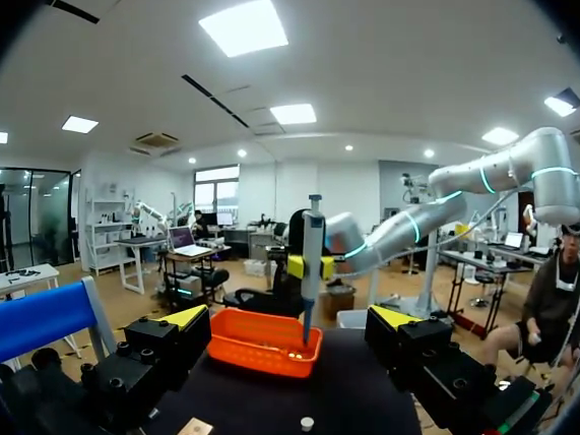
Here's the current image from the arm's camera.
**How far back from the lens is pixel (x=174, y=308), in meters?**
approx. 2.052m

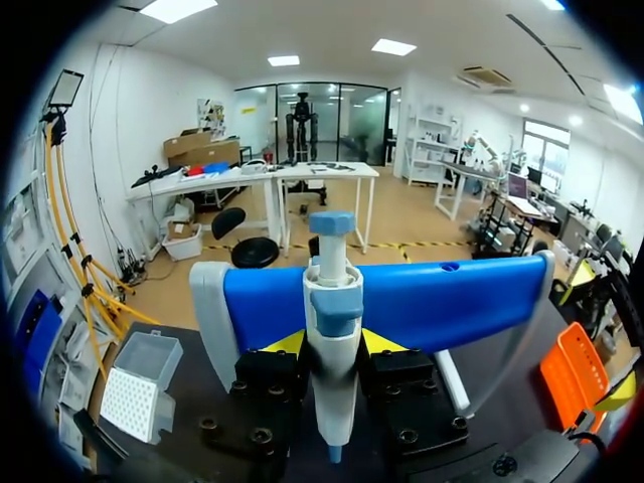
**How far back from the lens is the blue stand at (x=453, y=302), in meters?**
approx. 0.119m

